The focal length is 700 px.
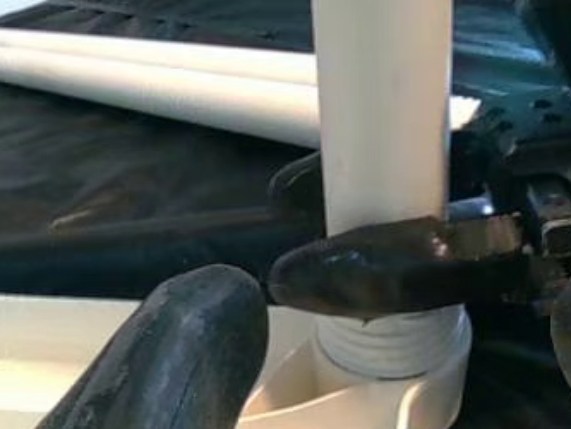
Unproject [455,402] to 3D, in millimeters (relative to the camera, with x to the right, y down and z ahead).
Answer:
(61, 68, 243)

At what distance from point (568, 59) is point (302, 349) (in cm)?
12.6

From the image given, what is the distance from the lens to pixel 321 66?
18.5 centimetres

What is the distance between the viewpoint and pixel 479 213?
209 mm

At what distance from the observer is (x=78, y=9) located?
0.77 m

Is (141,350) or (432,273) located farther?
(432,273)

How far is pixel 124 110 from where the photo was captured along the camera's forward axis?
19.88 inches

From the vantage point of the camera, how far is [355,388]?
0.23 metres

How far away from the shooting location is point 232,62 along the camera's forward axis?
43.0 cm

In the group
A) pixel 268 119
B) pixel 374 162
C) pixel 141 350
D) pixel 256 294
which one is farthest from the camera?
pixel 268 119

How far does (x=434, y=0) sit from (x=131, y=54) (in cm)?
36.3

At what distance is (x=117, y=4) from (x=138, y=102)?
349mm

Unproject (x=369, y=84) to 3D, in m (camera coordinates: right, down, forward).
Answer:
(0.022, -0.033, 0.177)

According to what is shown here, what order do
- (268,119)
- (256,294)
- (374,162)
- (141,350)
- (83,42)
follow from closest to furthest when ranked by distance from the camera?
(141,350) → (256,294) → (374,162) → (268,119) → (83,42)

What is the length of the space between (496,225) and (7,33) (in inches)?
20.91

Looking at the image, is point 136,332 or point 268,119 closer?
point 136,332

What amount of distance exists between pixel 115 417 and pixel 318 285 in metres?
0.13

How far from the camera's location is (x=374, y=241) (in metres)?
0.19

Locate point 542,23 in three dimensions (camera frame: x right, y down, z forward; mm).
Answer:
(71, -53, 186)

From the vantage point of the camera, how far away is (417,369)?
22.5 cm

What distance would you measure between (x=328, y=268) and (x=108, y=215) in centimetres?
22.5

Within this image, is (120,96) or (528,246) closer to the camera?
(528,246)

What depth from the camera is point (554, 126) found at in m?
0.21
